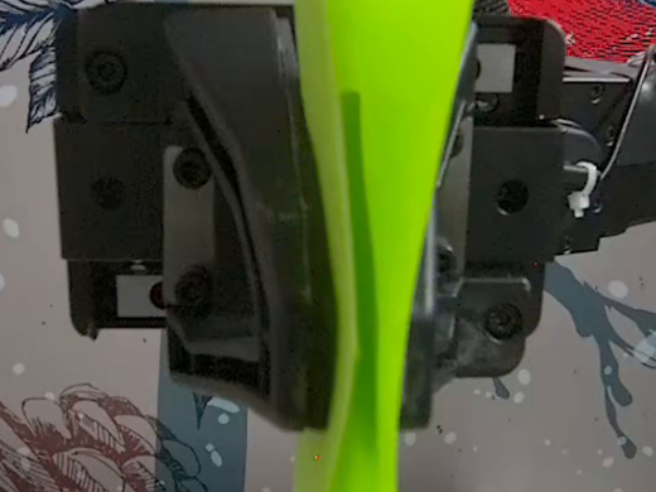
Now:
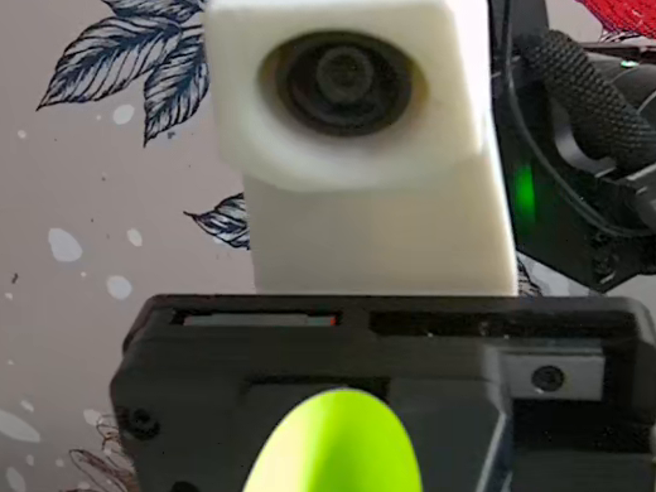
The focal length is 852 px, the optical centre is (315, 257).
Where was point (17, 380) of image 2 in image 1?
out of view
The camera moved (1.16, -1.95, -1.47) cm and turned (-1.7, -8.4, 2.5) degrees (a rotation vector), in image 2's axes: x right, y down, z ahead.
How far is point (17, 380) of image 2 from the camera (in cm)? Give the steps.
In image 1: out of view, so can't triangulate
Depth by eye ≈ 85.0 cm
